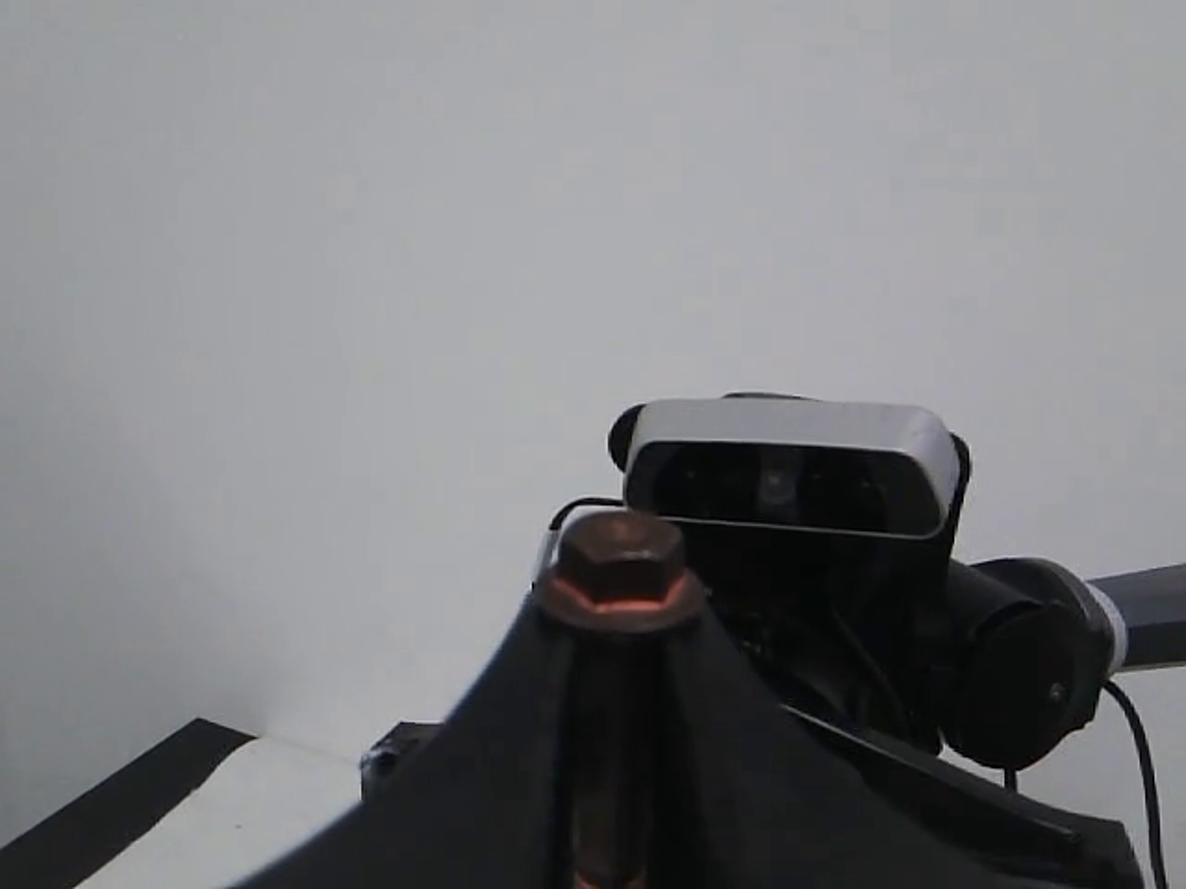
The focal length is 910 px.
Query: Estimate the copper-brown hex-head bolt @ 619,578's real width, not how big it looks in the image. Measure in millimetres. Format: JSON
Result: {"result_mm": 17}
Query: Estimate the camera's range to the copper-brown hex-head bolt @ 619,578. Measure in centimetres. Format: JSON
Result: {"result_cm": 10.7}
